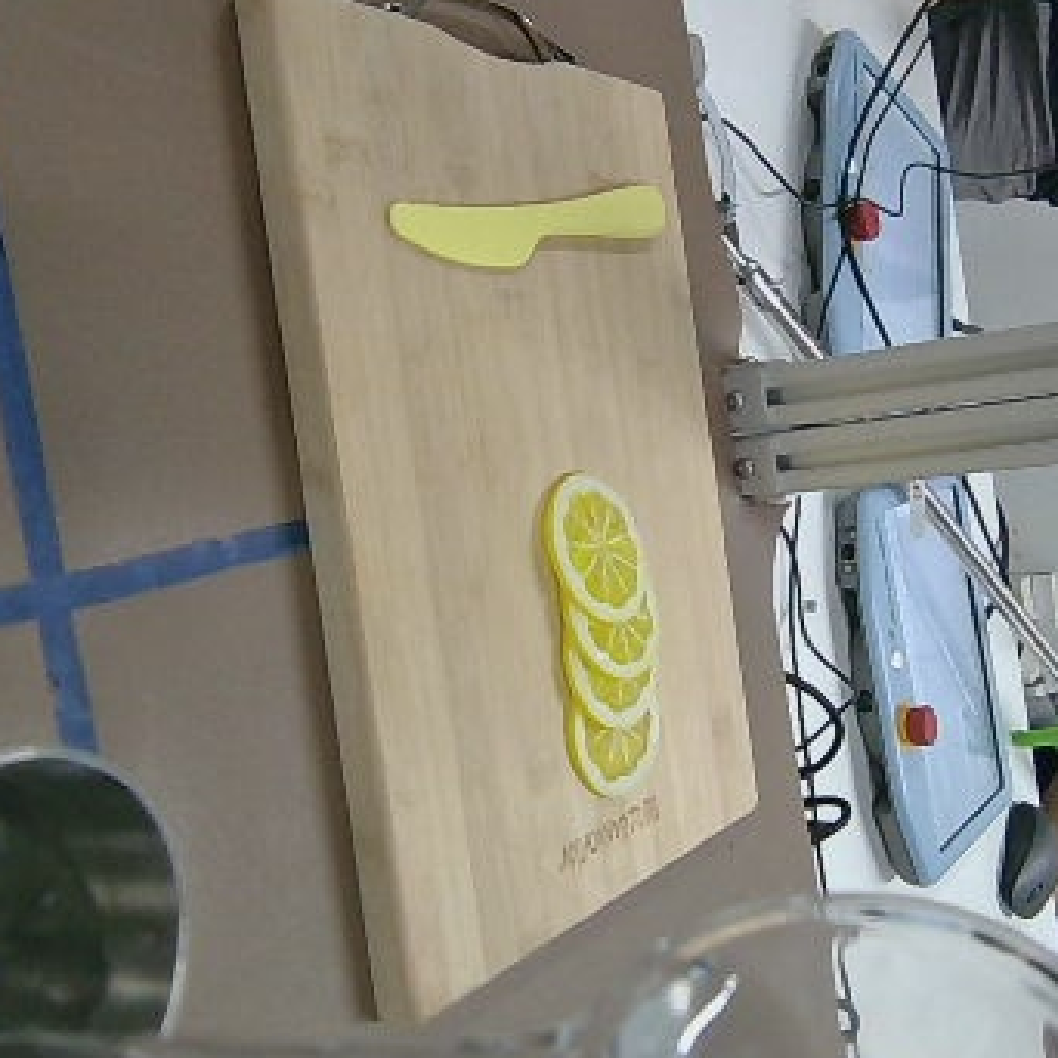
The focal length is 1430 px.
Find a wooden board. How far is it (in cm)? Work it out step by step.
Location: (453, 385)
Edges: (447, 38), (572, 923)
Size in the image = √((572 − 447)² + (923 − 38)²) = 894 px
Physical size ≈ 32.3 cm
Depth = focal length × physical size ÷ size in the image = 1430 × 32.3 ÷ 894 = 51.7 cm
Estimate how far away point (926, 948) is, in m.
0.149
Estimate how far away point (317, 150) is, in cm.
44.8
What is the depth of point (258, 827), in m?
0.423
